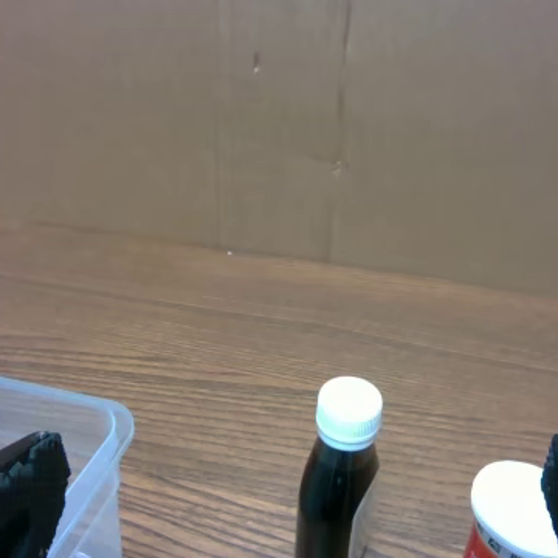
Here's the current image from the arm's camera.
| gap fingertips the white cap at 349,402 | 84 millimetres |
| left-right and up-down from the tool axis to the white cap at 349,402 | right: 18 millimetres / down: 42 millimetres |
